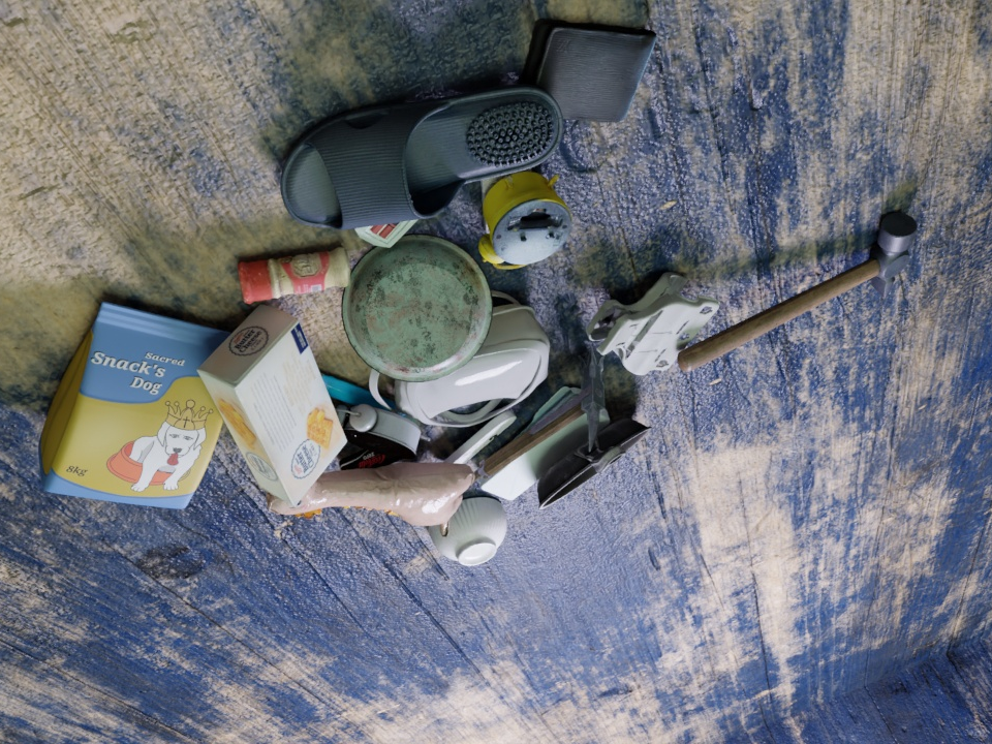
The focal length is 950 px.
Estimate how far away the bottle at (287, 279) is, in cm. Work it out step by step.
Edges: (240, 284), (350, 269)
Actual size across the view ≈ 11.1 cm
Apparent size = √((350 - 240)² + (284 - 269)²) = 111 px
Depth = focal length · actual size / apparent size = 950 · 11.1 / 111 = 95.0 cm
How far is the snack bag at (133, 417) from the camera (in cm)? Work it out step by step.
Edges: (162, 315), (116, 502)
Actual size across the view ≈ 20.0 cm
Apparent size = √((162 - 116)² + (502 - 315)²) = 193 px
Depth = focal length · actual size / apparent size = 950 · 20.0 / 193 = 98.4 cm
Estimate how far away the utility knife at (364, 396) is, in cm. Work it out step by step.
Edges: (327, 390), (407, 417)
Actual size across the view ≈ 10.1 cm
Apparent size = √((407 - 327)² + (417 - 390)²) = 84 px
Depth = focal length · actual size / apparent size = 950 · 10.1 / 84 = 114.2 cm
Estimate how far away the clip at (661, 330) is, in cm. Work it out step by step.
Edges: (686, 279), (621, 363)
Actual size across the view ≈ 12.6 cm
Apparent size = √((686 - 621)² + (363 - 279)²) = 106 px
Depth = focal length · actual size / apparent size = 950 · 12.6 / 106 = 112.9 cm
